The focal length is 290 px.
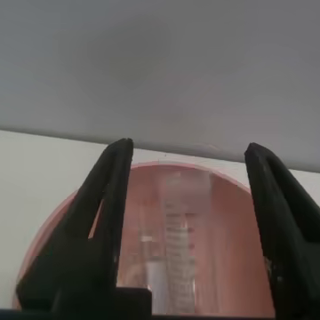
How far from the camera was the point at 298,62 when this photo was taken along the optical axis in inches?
7.50

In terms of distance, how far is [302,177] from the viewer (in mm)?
271

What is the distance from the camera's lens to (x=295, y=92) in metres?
0.210

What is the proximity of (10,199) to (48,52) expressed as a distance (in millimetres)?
125

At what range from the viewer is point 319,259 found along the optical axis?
7.8 cm

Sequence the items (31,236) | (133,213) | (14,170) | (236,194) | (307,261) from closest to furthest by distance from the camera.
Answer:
(307,261)
(236,194)
(133,213)
(31,236)
(14,170)

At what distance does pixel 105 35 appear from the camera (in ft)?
0.629

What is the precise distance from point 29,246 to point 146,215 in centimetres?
9.1

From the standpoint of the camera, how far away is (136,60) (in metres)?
0.205

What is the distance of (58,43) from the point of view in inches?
7.97

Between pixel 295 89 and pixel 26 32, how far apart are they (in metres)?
0.194

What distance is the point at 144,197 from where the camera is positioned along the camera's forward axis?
196mm

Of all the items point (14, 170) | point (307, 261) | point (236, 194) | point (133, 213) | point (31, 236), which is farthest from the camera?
point (14, 170)

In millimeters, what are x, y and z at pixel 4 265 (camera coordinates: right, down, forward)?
(-116, 78, 213)

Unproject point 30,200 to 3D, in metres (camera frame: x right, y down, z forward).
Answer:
(-0.109, 0.034, 0.244)

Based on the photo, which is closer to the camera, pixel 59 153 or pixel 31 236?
pixel 31 236

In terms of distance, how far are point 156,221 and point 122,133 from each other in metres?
0.101

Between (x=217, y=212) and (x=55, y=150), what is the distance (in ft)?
0.544

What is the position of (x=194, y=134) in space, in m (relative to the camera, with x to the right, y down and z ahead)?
(0.031, -0.023, 0.259)

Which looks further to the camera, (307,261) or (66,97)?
(66,97)

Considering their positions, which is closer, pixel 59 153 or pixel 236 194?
pixel 236 194

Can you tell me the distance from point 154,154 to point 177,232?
9.3 centimetres

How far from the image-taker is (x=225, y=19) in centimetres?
17.2
